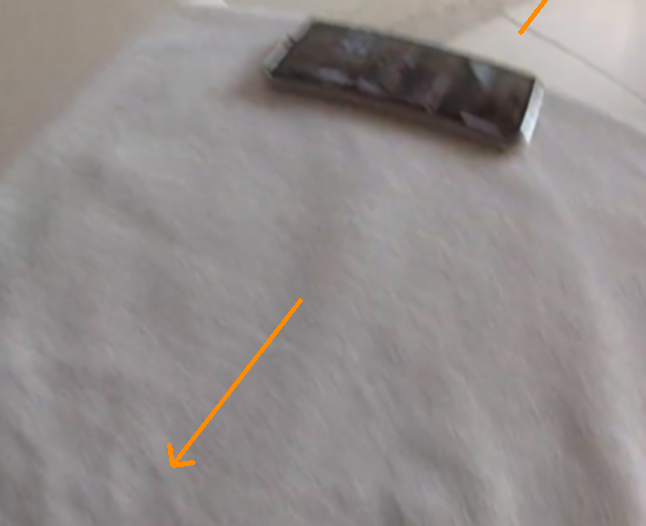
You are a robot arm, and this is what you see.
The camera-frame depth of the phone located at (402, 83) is 31 centimetres.
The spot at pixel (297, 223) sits 27 centimetres from the camera.
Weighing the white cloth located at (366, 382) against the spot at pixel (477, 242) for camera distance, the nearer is the white cloth located at (366, 382).
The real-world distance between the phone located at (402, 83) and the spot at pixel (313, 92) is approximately 5 centimetres.
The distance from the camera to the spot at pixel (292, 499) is 20 centimetres.
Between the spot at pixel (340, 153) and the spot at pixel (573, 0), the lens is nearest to the spot at pixel (340, 153).
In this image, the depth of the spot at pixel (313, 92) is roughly 32 centimetres.
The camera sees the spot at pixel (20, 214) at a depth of 29 centimetres.
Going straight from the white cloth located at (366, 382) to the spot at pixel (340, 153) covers 13 centimetres.
